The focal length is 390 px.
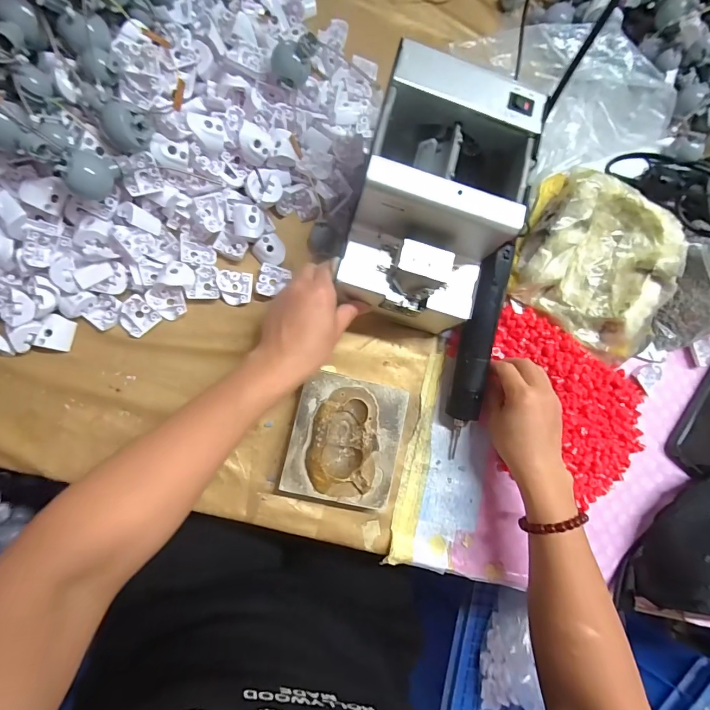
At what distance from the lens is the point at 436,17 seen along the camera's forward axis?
0.507 metres

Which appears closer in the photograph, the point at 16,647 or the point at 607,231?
the point at 16,647

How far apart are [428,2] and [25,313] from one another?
23.52 inches

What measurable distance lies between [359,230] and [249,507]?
0.277m

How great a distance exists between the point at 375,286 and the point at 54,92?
0.302m

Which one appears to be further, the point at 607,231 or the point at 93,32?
the point at 607,231

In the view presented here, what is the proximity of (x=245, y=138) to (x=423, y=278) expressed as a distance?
0.714 ft

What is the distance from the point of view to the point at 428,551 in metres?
0.385

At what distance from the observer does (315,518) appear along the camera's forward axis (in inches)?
14.79

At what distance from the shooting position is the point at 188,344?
1.258 feet

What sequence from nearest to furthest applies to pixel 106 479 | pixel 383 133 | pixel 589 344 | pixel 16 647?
pixel 16 647 < pixel 106 479 < pixel 383 133 < pixel 589 344

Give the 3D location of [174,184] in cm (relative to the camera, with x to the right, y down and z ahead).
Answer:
(-17.3, -16.4, 37.0)

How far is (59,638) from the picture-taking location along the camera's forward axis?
200 mm

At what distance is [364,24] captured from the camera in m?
0.488

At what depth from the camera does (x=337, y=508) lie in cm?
38.3

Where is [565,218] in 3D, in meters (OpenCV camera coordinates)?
(0.218, -0.141, 0.399)

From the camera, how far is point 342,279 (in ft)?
1.100

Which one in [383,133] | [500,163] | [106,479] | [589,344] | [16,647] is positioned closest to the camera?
[16,647]

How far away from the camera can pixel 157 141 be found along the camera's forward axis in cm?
34.0

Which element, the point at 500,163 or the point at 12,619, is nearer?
the point at 12,619

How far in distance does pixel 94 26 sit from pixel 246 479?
40.5cm

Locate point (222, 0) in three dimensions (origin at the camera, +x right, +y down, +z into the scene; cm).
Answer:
(-13.5, -36.1, 39.3)

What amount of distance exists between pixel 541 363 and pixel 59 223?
19.57 inches
